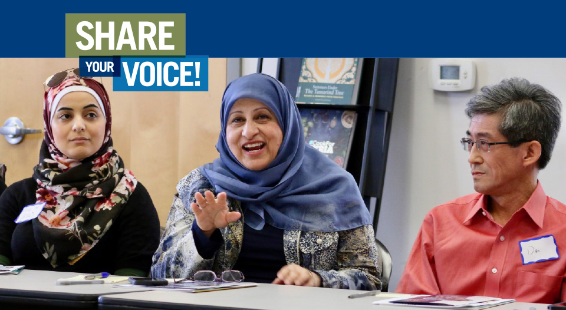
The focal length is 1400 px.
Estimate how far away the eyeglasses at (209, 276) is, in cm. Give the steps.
Opposite edges: (173, 278), (244, 277)
Physical size ≈ 15.0 cm
Size in pixels = √((244 - 173)² + (278 - 277)²) = 71 px
Distance from the camera = focal length · physical size / size in pixels = 1400 · 15.0 / 71 = 295.8 cm
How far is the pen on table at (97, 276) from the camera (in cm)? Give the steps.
Opposite edges: (84, 278), (109, 274)
Physical size ≈ 5.4 cm
Size in pixels = √((109 - 84)² + (278 - 274)²) = 25 px
Distance from the camera = focal length · physical size / size in pixels = 1400 · 5.4 / 25 = 302.4 cm
